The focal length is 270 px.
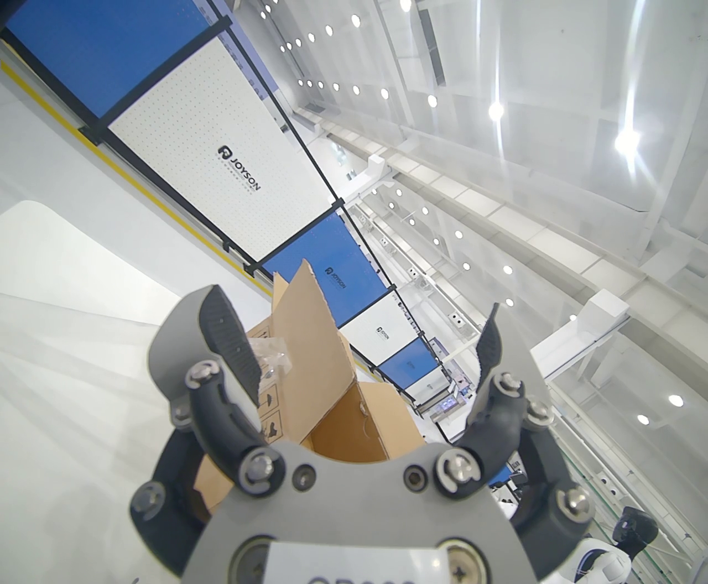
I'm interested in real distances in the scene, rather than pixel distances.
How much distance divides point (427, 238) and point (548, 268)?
143.15 inches

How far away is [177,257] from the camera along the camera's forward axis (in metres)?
1.72

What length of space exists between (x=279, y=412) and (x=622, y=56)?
5.94 m

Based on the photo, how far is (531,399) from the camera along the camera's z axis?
3.20 inches

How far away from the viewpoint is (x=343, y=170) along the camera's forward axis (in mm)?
8729

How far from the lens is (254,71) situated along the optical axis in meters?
1.77

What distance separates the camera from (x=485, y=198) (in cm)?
685.9

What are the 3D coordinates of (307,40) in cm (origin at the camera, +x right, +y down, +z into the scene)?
(-169.4, -799.6, 792.4)

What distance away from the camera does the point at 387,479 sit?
0.06m

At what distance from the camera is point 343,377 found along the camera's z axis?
0.866 ft

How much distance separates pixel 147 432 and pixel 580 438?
967.1 centimetres

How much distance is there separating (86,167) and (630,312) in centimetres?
737.8

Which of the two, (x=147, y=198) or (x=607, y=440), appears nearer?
(x=147, y=198)

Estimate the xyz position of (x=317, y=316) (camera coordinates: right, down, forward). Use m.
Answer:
(-0.050, 0.028, 0.313)

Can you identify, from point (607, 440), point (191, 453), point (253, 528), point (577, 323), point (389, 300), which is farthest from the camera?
point (607, 440)

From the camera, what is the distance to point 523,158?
5.55 metres

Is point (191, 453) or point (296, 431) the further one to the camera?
point (296, 431)

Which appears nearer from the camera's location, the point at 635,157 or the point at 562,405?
the point at 635,157

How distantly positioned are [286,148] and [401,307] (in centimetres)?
258.4

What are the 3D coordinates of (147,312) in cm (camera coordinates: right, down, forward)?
(-35.1, 3.2, 42.2)

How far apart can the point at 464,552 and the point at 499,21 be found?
669.8 centimetres

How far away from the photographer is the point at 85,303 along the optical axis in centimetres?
33.5

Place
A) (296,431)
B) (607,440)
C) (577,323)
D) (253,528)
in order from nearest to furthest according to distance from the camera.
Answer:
(253,528)
(296,431)
(577,323)
(607,440)
